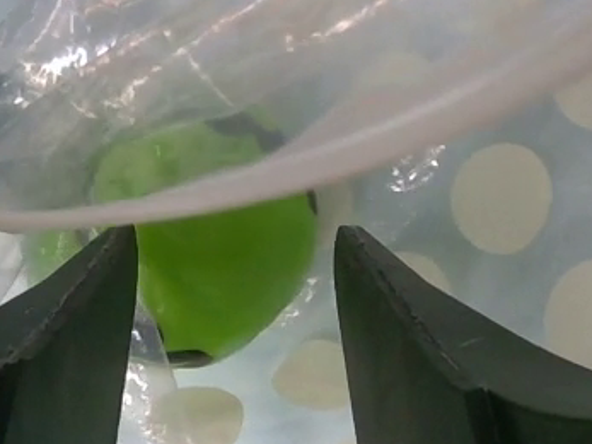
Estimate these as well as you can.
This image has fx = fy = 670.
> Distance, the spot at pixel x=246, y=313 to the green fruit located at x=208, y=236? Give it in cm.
Best guess: 2.4 cm.
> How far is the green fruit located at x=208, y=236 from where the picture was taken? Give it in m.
About 0.180 m.
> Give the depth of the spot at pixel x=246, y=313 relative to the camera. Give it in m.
Its depth is about 0.186 m.
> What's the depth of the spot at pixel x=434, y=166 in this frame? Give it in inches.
Close to 8.4 in.
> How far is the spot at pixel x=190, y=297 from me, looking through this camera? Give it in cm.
17.9 cm, roughly.
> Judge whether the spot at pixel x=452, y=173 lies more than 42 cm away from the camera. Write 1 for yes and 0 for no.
0
